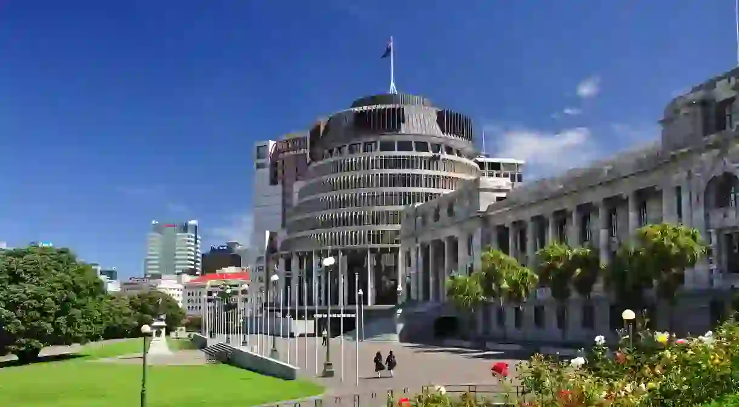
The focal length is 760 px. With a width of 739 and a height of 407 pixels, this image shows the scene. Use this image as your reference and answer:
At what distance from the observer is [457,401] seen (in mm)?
21453

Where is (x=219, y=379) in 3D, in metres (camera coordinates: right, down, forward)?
(-10.94, 12.82, 55.22)

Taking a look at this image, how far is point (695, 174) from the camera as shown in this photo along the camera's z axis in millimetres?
64500

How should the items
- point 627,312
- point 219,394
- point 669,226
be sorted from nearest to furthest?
1. point 627,312
2. point 219,394
3. point 669,226

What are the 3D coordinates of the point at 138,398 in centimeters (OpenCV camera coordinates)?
(-1324, 1118, 4334)

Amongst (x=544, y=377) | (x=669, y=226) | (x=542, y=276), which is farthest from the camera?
(x=542, y=276)

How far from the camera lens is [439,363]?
203 ft

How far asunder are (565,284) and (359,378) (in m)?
28.3

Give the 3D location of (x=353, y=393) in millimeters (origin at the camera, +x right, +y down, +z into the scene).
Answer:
(-890, 10545, 41938)

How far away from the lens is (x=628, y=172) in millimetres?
74375

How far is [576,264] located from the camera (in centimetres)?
7019

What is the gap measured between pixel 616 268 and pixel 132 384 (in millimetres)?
39013

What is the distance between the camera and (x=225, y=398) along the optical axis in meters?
41.8

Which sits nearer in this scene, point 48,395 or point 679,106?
point 48,395

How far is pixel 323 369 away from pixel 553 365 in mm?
30313

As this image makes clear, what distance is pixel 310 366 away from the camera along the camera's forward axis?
204ft

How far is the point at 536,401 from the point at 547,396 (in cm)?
104

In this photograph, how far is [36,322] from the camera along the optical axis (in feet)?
262

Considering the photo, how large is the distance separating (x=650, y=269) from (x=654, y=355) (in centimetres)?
3178

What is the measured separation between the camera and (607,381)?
22.3 meters

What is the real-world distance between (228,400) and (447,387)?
1197 cm

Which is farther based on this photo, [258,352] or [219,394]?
[258,352]

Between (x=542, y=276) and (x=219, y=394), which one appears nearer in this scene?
(x=219, y=394)
